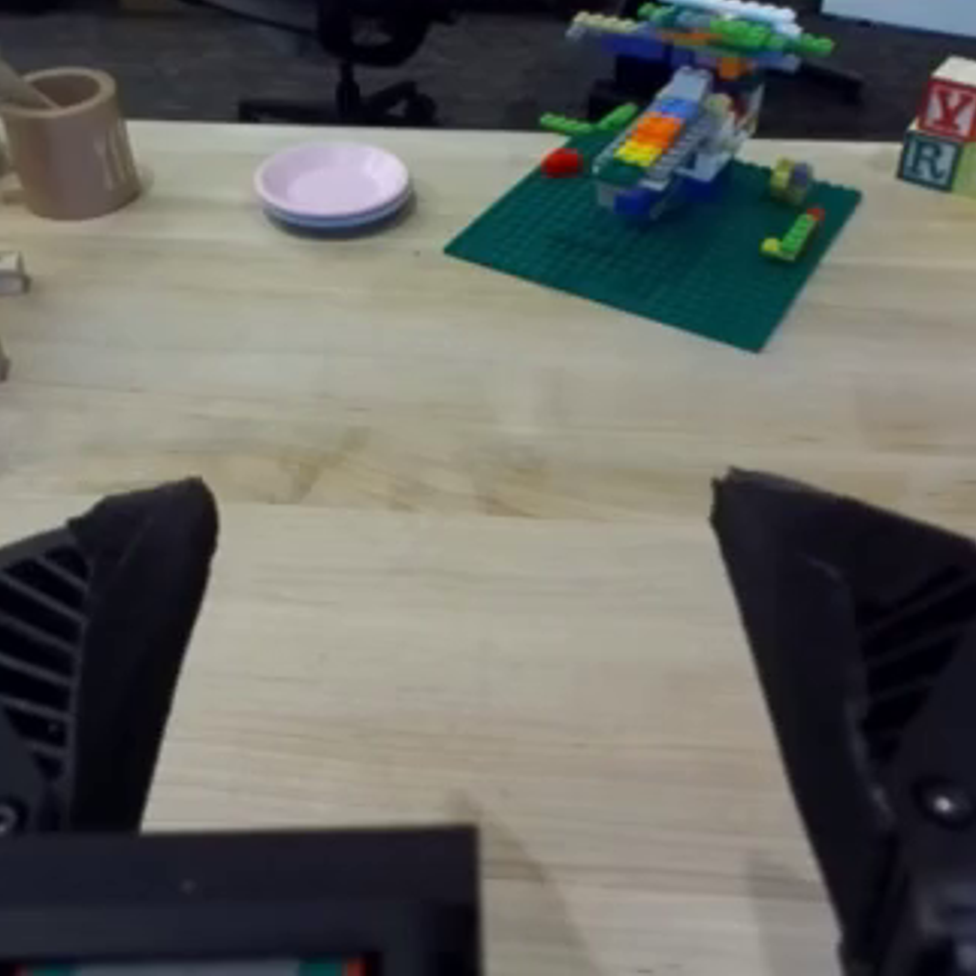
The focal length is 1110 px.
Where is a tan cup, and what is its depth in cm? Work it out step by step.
Pixel: (71, 155)
Edge pixels: (50, 72), (87, 215)
Apparent span = √((87 − 50)² + (215 − 72)²) = 148 px
True span ≈ 7.8 cm
Depth = focal length × true span / apparent span = 1110 × 7.8 / 148 = 58.5 cm
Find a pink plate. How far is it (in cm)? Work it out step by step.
Pixel: (333, 179)
Edge pixels: (255, 181), (409, 181)
Apparent span = 409 − 255 = 154 px
True span ≈ 7.9 cm
Depth = focal length × true span / apparent span = 1110 × 7.9 / 154 = 56.9 cm
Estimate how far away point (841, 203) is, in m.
0.568
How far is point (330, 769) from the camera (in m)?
0.322
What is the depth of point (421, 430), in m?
0.438
